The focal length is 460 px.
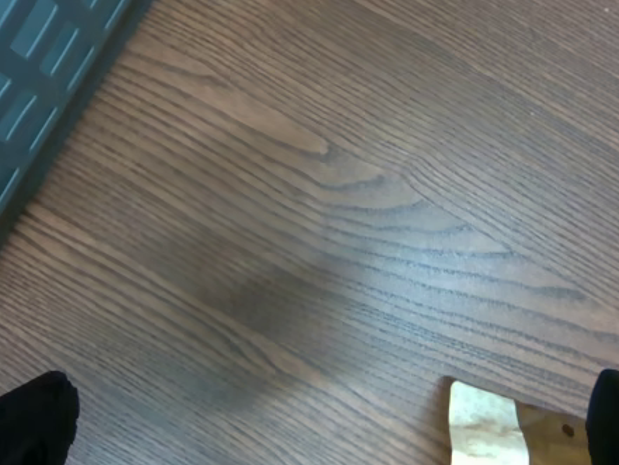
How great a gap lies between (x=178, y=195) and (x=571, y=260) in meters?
0.249

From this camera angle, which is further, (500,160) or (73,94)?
(500,160)

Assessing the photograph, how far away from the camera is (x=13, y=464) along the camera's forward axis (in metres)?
0.074

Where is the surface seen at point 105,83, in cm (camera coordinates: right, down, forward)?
(-12.5, -9.1, 28.3)

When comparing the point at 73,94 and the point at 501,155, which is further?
the point at 501,155

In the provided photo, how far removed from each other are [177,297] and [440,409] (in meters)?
0.174

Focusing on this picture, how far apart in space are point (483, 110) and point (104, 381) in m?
0.287

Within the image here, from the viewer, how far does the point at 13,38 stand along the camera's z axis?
0.628ft

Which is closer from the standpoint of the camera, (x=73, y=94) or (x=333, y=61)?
(x=73, y=94)

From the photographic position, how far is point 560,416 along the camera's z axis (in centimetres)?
27.5

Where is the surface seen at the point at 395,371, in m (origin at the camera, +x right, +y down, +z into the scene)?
(0.052, 0.085, 0.277)

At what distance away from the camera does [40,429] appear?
0.080 metres

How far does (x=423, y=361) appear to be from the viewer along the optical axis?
0.910 feet

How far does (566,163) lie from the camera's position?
28.6 cm

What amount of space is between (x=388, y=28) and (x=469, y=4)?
56 millimetres

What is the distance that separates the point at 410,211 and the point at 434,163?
3.4 cm

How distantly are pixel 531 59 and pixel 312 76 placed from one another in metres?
0.142

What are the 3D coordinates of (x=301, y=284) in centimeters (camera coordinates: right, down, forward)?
(-0.5, 3.2, 27.8)

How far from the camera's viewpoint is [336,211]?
0.281m

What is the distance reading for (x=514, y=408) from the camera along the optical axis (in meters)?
0.269

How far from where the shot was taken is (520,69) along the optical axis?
29.0cm
